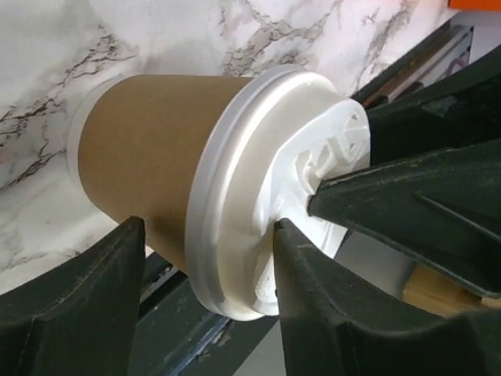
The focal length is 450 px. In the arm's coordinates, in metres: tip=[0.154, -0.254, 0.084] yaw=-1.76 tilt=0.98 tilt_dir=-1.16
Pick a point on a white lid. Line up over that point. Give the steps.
White lid: pixel (288, 134)
Going straight down, the gripper lands at: (207, 228)
Error right in the image ≈ 0.009 m
Error up in the image ≈ 0.035 m
Image right, in the arm's axes = (cos(yaw), sin(yaw)) = (cos(-1.76), sin(-1.76)) = (-0.188, -0.982)
Image up, in the arm's axes = (-sin(yaw), cos(yaw)) = (0.982, -0.188)
Move = error right × image right + error up × image up = 0.009 × (-0.188, -0.982) + 0.035 × (0.982, -0.188) = (0.033, -0.015) m
Goal = tip + move = (0.154, -0.254) + (0.033, -0.015) = (0.187, -0.269) m
Distance to move = √(0.033² + (-0.015)²) = 0.036 m
Lined up already (within 0.02 m)? 0.036 ≥ 0.02, so no
